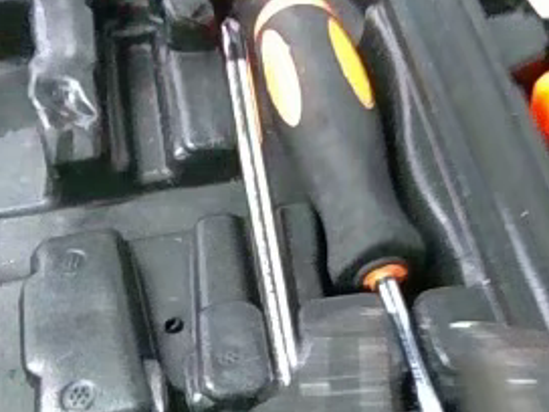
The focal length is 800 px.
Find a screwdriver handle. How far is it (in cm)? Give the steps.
Pixel: (315, 73)
Opposite edges: (288, 152), (378, 123)
Apparent span = √((378 − 288)² + (152 − 123)²) = 95 px
Actual span ≈ 2.1 cm
Distance from the camera = focal length × actual span ÷ apparent span = 800 × 2.1 ÷ 95 = 17.7 cm
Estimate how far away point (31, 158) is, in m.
0.189
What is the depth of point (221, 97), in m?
0.189
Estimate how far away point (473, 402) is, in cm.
9.6
